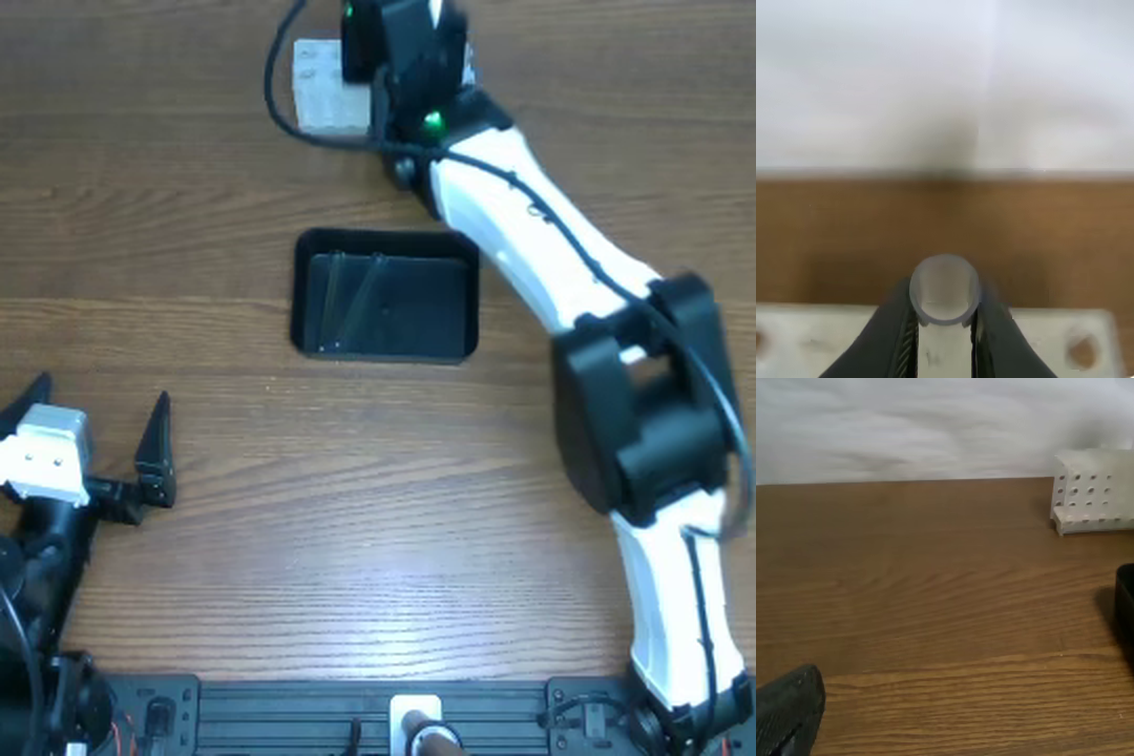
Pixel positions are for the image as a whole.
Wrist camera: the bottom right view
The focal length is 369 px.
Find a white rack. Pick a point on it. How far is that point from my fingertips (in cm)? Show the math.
Where the fingertips would meet: at (1001, 688), depth ≈ 9.7 cm
White rack: at (1127, 491), depth ≈ 46.4 cm
Forward = object depth − fingertip depth = 46.4 − 9.7 = 36.7 cm
Right of the fingertips ≈ 16.0 cm
Down from the fingertips ≈ -11.5 cm
Distance = √(forward² + right² + down²) = √(36.7² + 16.0² + (-11.5)²) = 41.7 cm
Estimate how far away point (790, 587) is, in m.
0.373
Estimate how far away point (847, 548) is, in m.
0.435
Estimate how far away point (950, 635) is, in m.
0.326
